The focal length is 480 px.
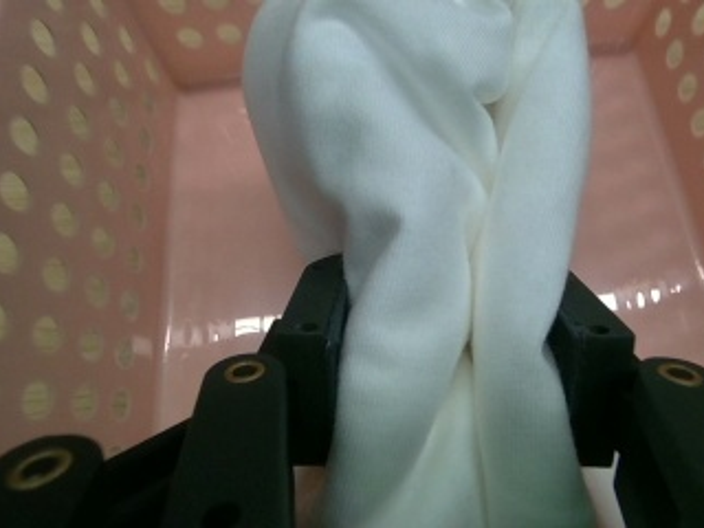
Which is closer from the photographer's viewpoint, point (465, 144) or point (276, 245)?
point (465, 144)

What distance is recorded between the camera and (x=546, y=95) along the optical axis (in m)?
0.081

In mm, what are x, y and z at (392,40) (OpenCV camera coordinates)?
(7, -37, 78)

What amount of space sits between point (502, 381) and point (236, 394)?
3.9 cm

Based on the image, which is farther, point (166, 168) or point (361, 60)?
point (166, 168)

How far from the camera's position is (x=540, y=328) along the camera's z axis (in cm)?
7.2

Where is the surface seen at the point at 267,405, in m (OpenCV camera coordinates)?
(-0.011, 0.018, 0.062)

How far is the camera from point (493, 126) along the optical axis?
8.2 centimetres

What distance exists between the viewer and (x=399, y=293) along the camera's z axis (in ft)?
0.222

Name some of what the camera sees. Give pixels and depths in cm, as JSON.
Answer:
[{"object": "white cloth", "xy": [423, 207], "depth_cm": 7.0}]

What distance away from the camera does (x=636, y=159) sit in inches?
6.80

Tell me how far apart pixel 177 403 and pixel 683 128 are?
0.659ft

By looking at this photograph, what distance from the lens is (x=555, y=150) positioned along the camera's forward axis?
0.253ft

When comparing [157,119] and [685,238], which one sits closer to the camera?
[685,238]

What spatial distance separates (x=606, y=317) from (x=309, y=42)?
2.54 inches

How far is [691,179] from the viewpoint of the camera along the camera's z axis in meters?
0.159

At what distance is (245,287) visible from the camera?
6.85 inches
